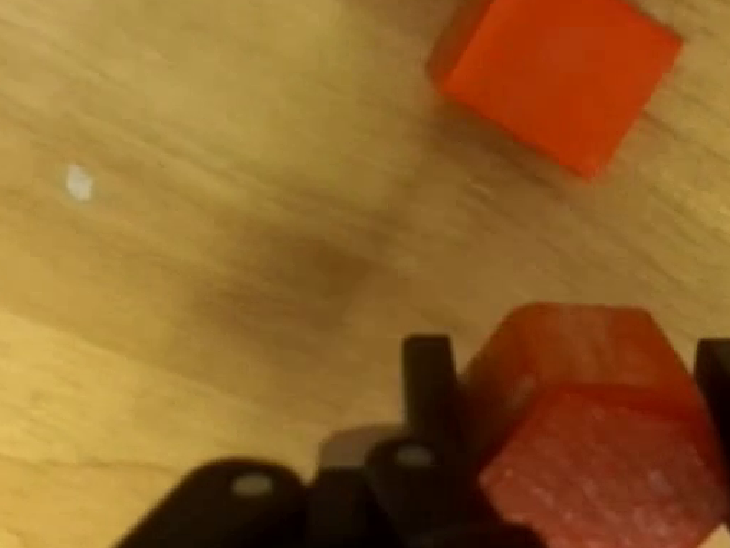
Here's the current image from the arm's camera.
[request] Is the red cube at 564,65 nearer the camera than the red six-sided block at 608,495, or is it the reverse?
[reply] red six-sided block
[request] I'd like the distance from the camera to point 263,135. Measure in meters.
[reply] 0.189
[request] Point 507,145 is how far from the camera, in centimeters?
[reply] 19.4
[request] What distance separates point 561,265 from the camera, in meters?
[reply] 0.204
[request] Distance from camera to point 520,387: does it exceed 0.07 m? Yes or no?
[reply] Yes
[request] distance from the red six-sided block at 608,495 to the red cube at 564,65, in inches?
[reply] 2.8
